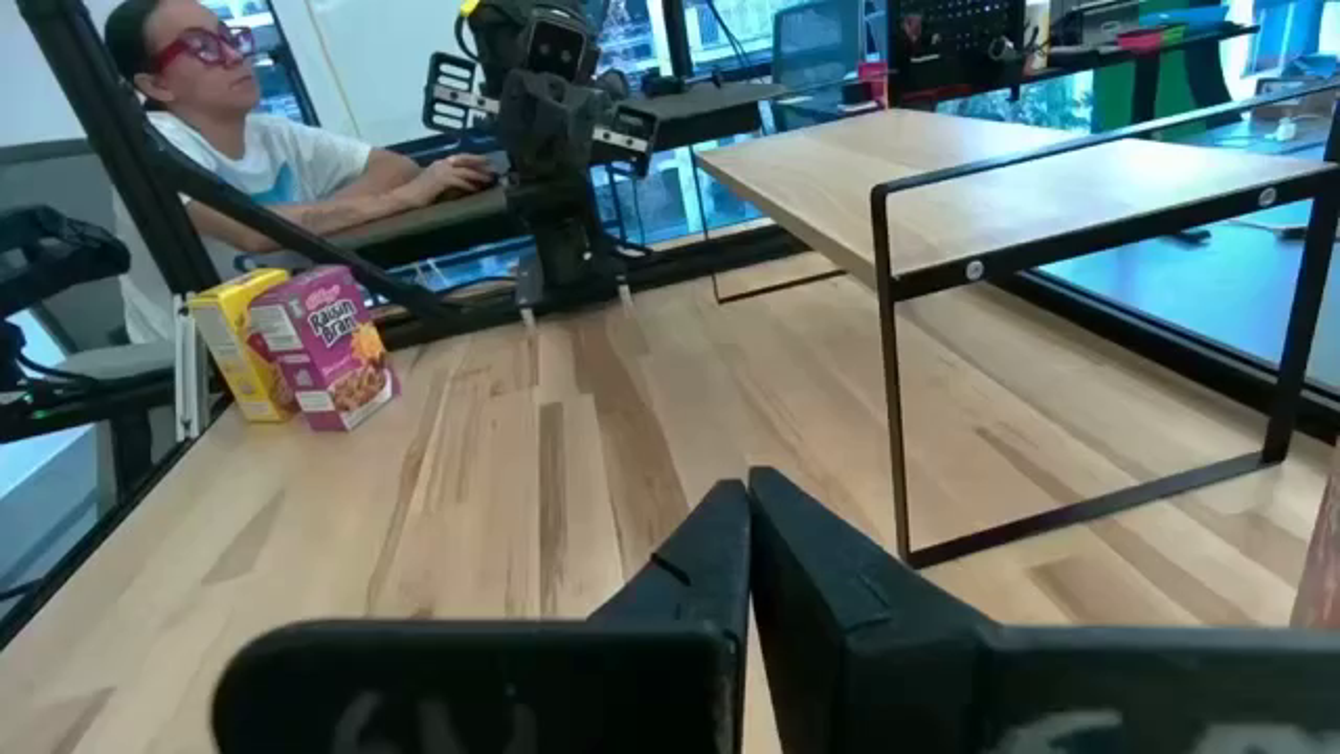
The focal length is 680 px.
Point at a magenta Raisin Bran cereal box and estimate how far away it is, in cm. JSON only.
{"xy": [308, 315], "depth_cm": 54.3}
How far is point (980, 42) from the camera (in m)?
2.28
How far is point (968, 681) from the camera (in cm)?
3.7
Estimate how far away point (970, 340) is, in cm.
52.0
